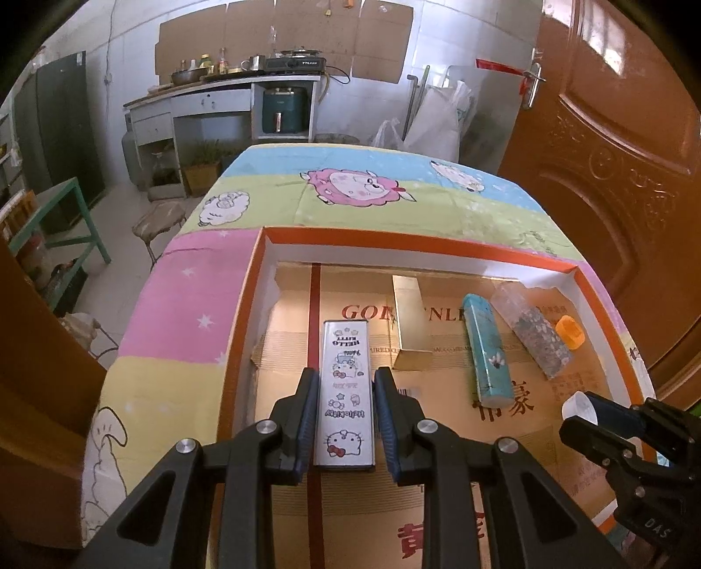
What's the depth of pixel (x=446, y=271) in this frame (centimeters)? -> 20.3
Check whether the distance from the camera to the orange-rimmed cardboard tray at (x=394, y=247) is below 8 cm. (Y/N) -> N
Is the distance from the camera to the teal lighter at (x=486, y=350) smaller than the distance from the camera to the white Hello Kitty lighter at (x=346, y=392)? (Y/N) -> N
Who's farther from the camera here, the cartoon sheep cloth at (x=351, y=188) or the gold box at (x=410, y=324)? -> cartoon sheep cloth
